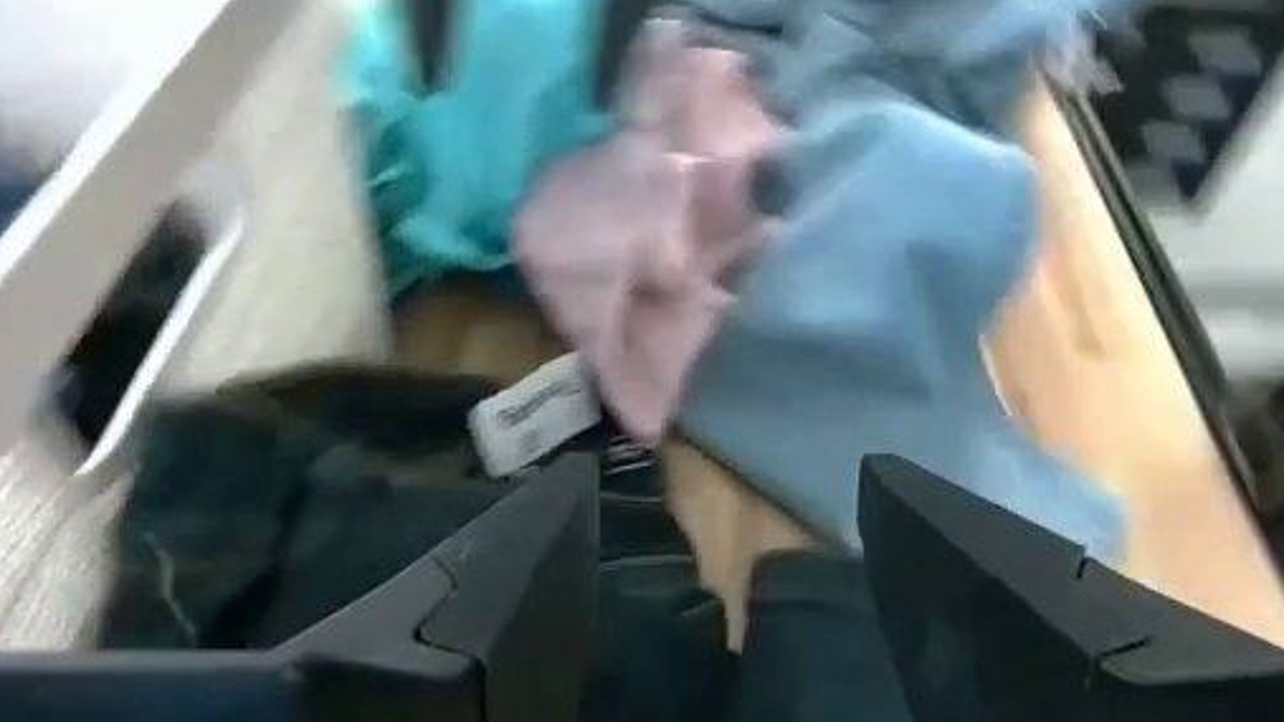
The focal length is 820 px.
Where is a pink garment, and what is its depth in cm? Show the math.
Pixel: (642, 226)
Edges: (542, 172), (733, 270)
Size in the image = √((733 - 542)² + (270 - 172)²) = 215 px
Real size ≈ 9.3 cm
Depth = focal length × real size / size in the image = 820 × 9.3 / 215 = 35.5 cm
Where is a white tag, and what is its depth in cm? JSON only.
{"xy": [540, 411], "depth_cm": 32.7}
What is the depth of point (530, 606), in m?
0.070
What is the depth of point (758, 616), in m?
0.273
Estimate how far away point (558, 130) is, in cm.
35.5
